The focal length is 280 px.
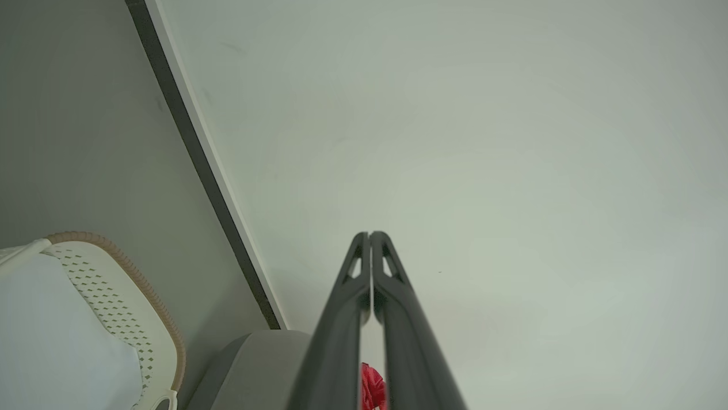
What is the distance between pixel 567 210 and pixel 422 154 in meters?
0.391

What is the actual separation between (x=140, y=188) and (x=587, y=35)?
0.902 meters

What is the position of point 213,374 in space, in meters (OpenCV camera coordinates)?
(-0.344, 0.388, 0.613)

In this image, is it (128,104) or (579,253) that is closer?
(128,104)

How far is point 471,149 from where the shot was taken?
629 millimetres

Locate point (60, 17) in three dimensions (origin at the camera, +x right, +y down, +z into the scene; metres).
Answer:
(-0.482, -0.299, 0.419)

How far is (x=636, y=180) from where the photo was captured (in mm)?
624

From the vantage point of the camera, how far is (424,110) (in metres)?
0.599

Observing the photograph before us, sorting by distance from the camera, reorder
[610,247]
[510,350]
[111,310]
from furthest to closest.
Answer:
1. [510,350]
2. [610,247]
3. [111,310]

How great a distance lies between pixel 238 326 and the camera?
32.46 inches

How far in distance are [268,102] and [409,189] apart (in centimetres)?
37.7

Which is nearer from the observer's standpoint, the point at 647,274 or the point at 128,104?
the point at 128,104

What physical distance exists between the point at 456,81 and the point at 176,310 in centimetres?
77.3

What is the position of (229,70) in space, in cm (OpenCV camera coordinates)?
(-28.0, -28.2, 59.1)

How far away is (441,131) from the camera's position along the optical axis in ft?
2.021

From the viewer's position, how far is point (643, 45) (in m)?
0.502

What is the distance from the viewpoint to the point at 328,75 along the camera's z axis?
58.1cm

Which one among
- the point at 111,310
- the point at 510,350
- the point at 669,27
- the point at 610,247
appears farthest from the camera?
the point at 510,350

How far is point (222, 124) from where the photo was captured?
0.650m

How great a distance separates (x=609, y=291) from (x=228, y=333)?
1110mm

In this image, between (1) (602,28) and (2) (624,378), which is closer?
(1) (602,28)

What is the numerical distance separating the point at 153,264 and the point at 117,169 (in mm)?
198

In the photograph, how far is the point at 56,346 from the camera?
330 millimetres
